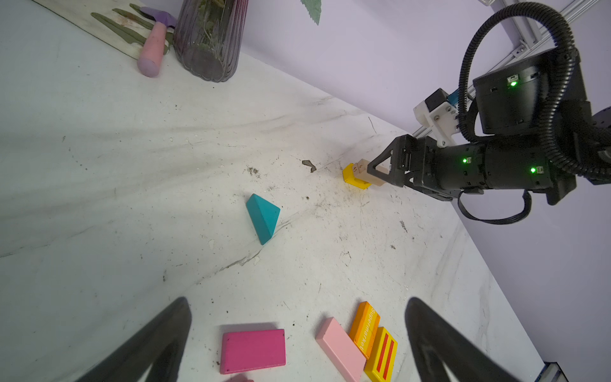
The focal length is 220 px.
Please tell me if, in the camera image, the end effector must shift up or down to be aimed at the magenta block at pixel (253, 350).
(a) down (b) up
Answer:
a
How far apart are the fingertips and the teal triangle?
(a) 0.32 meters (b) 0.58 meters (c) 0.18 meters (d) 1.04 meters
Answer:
c
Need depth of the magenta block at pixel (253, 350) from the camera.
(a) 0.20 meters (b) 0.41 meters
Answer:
a
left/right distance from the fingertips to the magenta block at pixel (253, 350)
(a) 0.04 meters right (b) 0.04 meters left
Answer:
b
